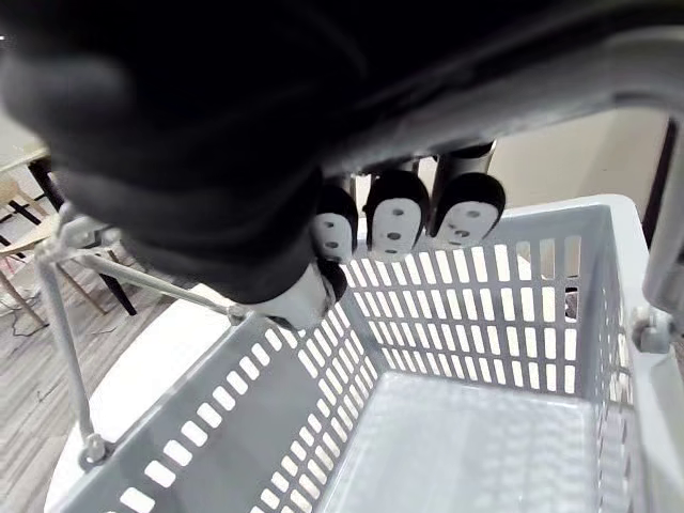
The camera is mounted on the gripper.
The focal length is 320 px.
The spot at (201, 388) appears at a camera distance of 0.209 metres.
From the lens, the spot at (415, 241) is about 0.104 metres away.
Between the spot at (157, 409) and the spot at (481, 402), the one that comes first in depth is the spot at (157, 409).
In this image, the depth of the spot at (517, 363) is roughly 0.276 metres.
